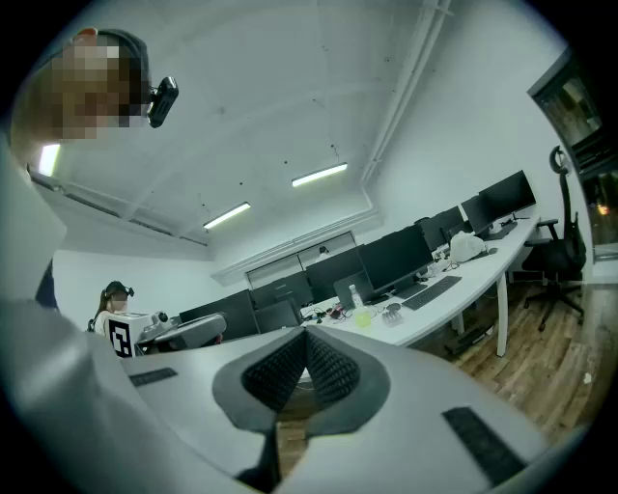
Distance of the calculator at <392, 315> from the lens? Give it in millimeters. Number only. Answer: 678
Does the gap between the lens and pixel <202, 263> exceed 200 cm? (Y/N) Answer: Y
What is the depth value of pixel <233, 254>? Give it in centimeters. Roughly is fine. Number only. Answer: 393
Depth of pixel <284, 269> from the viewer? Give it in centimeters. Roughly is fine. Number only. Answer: 412
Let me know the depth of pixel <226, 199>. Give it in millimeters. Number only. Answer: 3021
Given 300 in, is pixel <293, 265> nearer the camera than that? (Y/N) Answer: Y
